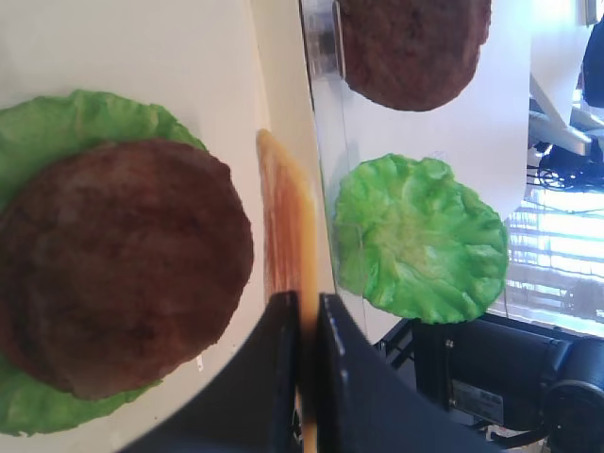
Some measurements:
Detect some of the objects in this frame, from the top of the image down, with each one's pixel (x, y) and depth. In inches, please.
1. brown burger patty: [400, 55], 10.0 in
2. green lettuce leaf: [36, 133], 5.8 in
3. green lettuce leaf: [411, 240], 11.7 in
4. brown burger patty: [120, 264], 6.0 in

